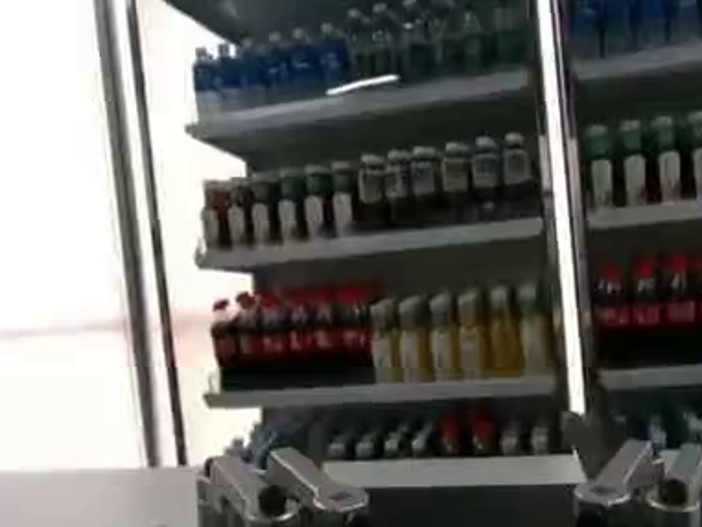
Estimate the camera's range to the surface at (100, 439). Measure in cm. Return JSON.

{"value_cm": 254.5}

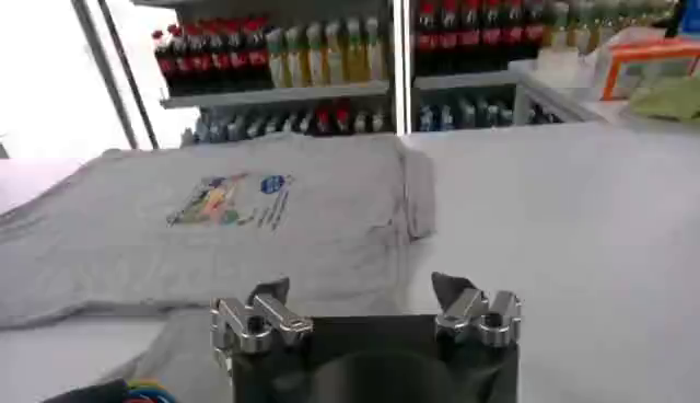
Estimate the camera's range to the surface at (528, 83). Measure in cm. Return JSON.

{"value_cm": 97.3}

